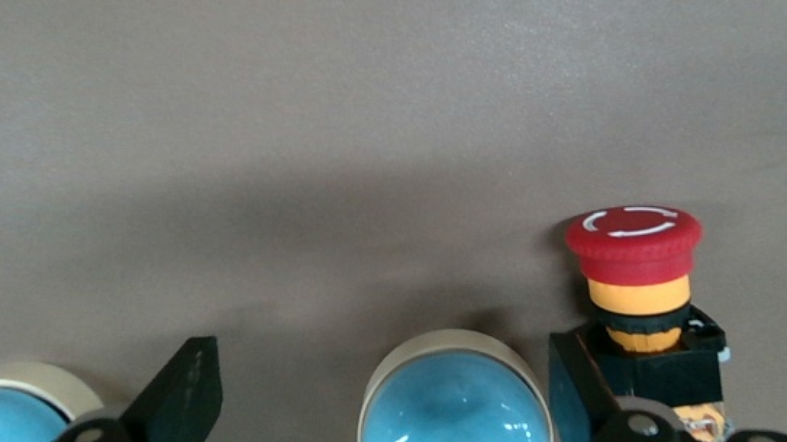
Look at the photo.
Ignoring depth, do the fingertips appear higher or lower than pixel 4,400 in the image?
higher

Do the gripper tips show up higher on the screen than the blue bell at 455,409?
yes

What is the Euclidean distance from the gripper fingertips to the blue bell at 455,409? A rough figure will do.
3cm

